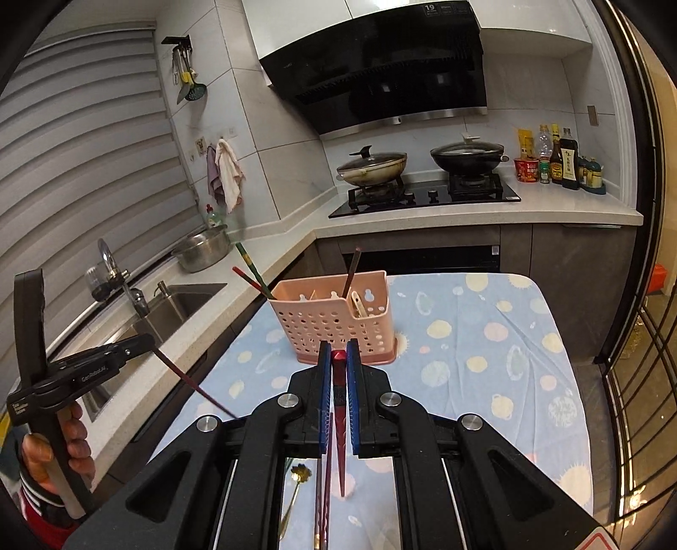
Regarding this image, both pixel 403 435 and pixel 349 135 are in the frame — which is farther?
pixel 349 135

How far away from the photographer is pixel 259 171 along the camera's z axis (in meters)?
0.93

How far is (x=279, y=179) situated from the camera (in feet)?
3.34

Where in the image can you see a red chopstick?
(339, 423)

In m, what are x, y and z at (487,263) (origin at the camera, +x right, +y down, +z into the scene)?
(0.511, -0.072, 0.811)

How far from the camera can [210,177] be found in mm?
949

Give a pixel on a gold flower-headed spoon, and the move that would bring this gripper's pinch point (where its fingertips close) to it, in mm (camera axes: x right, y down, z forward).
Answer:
(295, 486), offset (-59, 228, 136)

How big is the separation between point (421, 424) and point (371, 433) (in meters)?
0.01

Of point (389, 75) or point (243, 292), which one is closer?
point (243, 292)

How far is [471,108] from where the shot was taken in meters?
0.90

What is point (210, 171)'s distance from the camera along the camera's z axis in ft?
3.09

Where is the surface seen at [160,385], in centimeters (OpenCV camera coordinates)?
(-37.4, 21.0, 42.3)

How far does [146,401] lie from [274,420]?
529mm

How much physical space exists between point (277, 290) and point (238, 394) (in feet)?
0.69

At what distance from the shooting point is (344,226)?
93.0 cm

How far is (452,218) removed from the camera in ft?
2.51

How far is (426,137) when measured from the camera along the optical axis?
1.13 metres

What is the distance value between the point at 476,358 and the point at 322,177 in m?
1.24

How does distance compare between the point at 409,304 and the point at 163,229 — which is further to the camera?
the point at 163,229
